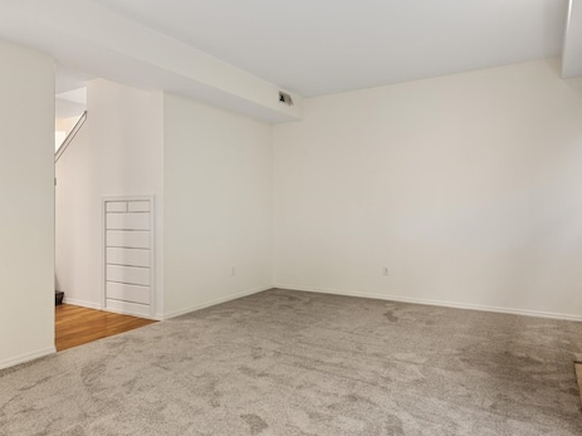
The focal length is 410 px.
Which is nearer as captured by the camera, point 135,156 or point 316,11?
point 316,11

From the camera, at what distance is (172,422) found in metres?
2.29

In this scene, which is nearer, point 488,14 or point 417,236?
point 488,14

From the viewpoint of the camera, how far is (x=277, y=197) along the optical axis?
21.0 ft

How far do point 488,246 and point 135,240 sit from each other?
4.15m

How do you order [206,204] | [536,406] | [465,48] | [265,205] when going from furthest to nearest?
1. [265,205]
2. [206,204]
3. [465,48]
4. [536,406]

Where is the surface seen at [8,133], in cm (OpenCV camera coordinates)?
(-218, -65, 315)

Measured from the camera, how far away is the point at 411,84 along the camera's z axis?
5.25 meters

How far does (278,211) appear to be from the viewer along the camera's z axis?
6.39 metres

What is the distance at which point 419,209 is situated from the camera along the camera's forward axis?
521 cm

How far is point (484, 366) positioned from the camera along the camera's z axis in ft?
10.1

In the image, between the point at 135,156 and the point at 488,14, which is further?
the point at 135,156

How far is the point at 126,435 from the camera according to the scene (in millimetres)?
2167

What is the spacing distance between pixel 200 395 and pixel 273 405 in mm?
495

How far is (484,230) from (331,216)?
2.05 m

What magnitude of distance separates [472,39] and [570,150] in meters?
1.65

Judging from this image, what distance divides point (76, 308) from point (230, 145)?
2859mm

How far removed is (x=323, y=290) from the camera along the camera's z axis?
235 inches

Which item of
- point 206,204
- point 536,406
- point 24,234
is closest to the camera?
point 536,406

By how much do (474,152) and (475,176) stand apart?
29 centimetres

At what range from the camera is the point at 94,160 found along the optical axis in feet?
16.7

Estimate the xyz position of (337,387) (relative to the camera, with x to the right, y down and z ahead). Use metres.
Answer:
(0.31, 1.14, 2.73)

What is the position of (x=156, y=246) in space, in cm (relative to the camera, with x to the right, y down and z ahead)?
(-151, 33, 459)
